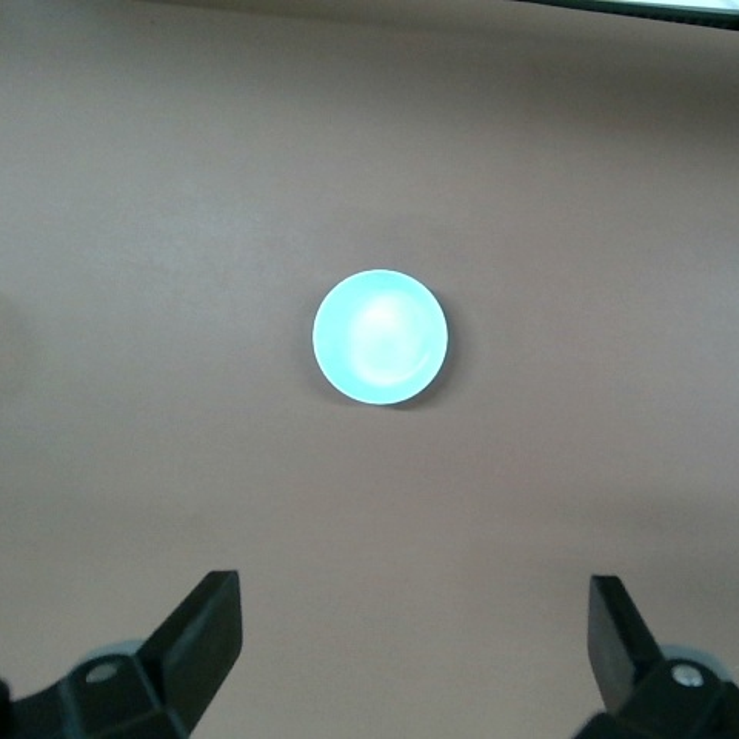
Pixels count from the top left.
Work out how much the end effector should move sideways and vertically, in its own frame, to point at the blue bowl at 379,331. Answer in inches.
left by 2.4, then up by 2.0
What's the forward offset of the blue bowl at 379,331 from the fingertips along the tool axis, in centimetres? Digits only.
41.4
